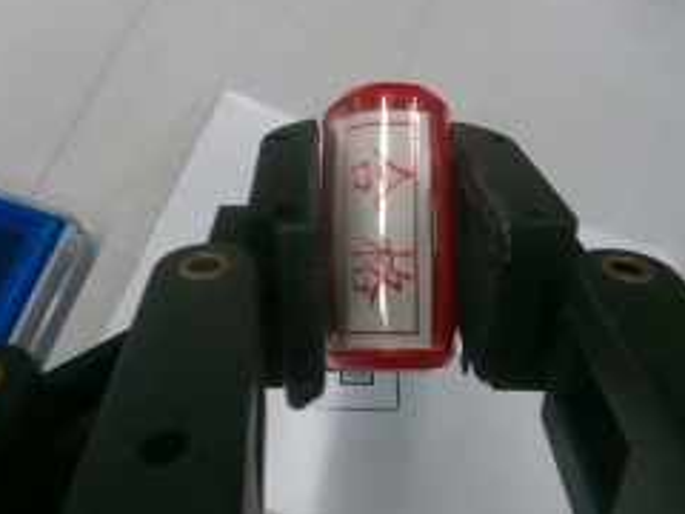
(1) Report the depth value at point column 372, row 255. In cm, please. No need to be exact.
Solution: 10 centimeters from the camera.
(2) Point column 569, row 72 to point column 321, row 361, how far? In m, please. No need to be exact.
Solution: 0.17 meters or so.
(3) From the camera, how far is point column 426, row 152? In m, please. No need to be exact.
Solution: Roughly 0.10 meters from the viewpoint.
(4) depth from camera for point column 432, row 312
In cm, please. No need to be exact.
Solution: 10 centimeters from the camera.
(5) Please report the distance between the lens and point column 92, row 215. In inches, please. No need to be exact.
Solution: I'd estimate 7 inches.
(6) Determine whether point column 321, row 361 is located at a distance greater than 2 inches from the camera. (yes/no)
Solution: Yes.
